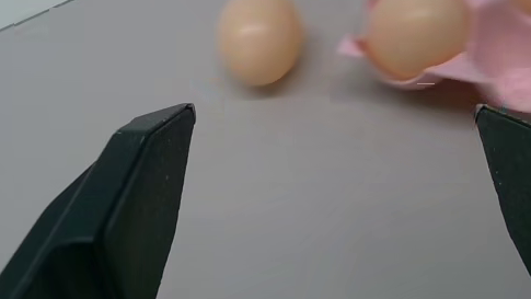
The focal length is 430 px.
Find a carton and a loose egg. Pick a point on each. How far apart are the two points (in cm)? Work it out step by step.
Carton: pixel (526, 64), depth ≈ 16.2 cm
Loose egg: pixel (260, 35), depth ≈ 17.3 cm
Offset in the image plane ≈ 10.2 cm
Depth offset = 17.3 − 16.2 = 1.1 cm
Distance = √(offset in the image plane² + depth offset²) = √(10.2² + 1.1²) = 10.3 cm
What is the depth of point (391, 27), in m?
0.15
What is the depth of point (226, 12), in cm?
17.8
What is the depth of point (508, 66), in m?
0.16
